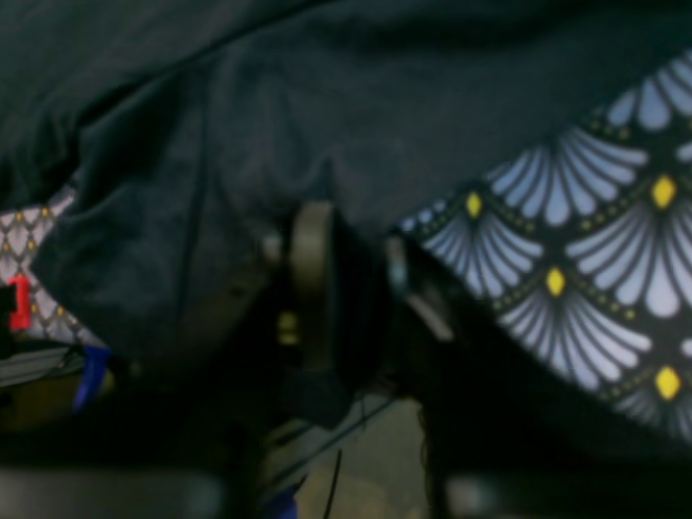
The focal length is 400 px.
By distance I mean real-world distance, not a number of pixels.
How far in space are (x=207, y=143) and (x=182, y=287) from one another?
58 mm

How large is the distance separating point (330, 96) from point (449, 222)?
0.185 ft

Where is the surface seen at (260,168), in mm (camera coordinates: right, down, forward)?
(-28, -30, 131)

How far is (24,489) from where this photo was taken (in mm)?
38

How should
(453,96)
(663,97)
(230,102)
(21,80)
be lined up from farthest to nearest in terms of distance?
(21,80)
(230,102)
(453,96)
(663,97)

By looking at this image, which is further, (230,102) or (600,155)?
(230,102)

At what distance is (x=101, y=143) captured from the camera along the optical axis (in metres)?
0.173

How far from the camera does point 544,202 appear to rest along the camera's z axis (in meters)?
0.093

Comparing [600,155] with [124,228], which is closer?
[600,155]

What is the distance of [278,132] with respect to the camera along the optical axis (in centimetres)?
12.9

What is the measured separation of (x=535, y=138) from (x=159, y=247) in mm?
148

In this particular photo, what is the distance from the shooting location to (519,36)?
0.320 ft

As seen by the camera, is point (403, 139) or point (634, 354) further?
point (403, 139)

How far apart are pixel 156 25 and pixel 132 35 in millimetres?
17

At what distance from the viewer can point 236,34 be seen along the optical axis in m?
0.140

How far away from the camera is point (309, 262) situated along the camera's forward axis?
0.090 meters

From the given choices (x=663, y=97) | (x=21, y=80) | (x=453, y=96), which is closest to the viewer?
(x=663, y=97)

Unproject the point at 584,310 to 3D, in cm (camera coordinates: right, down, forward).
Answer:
(5.4, 1.2, 8.9)

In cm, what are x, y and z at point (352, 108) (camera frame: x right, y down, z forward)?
(0.2, -4.6, 12.0)

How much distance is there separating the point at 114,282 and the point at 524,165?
0.177 meters

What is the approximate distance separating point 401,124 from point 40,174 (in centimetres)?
22.2

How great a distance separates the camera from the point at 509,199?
96 mm

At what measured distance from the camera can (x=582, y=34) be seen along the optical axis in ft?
0.297
